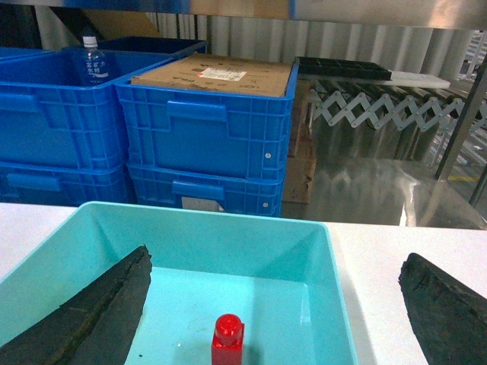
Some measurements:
In the wrist view, the vertical jog that puts the tool tip in line with the blue box located at (x=304, y=266) is 22.6 centimetres down.
The gripper's vertical error to the red block located at (x=227, y=342), expressed in its own frame, is 20.8 centimetres down.
Seen from the camera, the red block located at (x=227, y=342) lies at a depth of 29.8 centimetres.
Moving straight along its axis, the tool tip reaches the level of the blue box located at (x=304, y=266) after 22.9 centimetres.
For alignment with the blue box located at (x=304, y=266), the direction of travel is right.
The horizontal offset in the image from the tool tip to the red block located at (x=227, y=342) is 3.1 centimetres left.
